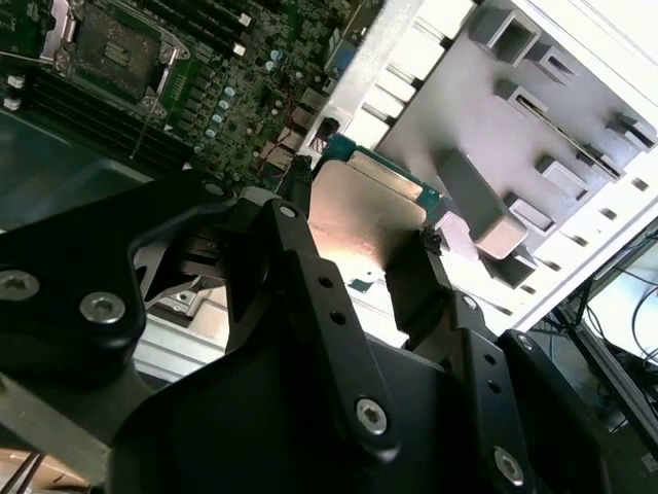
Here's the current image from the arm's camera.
Query: What's the distance to pixel 29,113 from the camera position in cm? Format: JSON
Result: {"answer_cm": 35.0}
Query: Which sits closer to the camera, pixel 406,53 or pixel 286,407, in this frame? Format: JSON
Result: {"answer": "pixel 286,407"}
Query: camera to pixel 349,213 distance pls
I need it in cm. Format: JSON
Result: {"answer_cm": 14.5}
Query: Need depth of pixel 572,44 from the camera. I need it in cm. Format: JSON
Result: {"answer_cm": 34.6}
